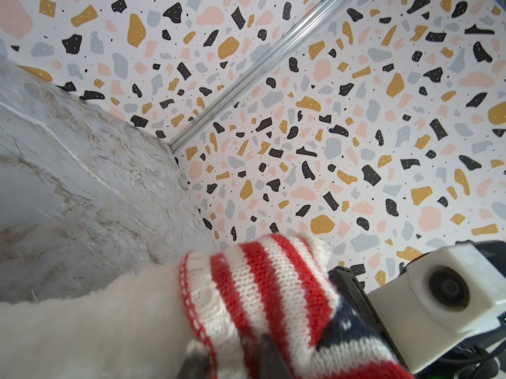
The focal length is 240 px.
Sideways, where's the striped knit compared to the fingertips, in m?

Right by 0.011 m.

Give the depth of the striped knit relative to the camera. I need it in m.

0.091 m.

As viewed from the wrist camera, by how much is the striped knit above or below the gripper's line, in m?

Up by 0.023 m.

